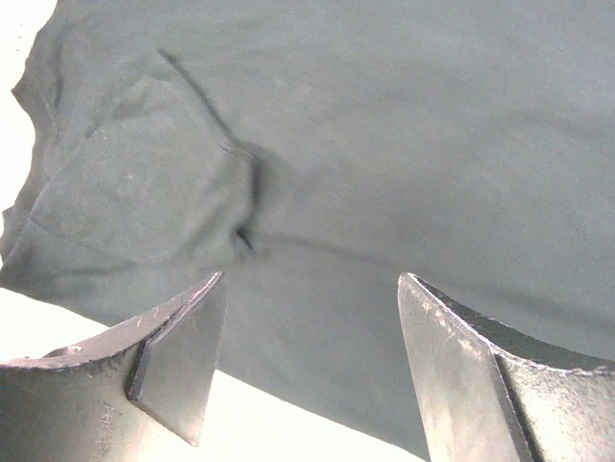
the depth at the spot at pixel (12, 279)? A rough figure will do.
38 cm.
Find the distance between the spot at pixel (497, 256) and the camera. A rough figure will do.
23 cm.
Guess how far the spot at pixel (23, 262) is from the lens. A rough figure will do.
37 cm.
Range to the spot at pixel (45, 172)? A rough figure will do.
35 cm.
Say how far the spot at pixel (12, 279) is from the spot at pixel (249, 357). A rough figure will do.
27 cm.
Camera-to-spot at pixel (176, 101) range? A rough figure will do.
30 cm.
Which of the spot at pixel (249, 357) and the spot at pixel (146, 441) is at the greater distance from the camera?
The spot at pixel (249, 357).
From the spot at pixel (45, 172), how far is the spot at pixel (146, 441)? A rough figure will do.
36 cm.
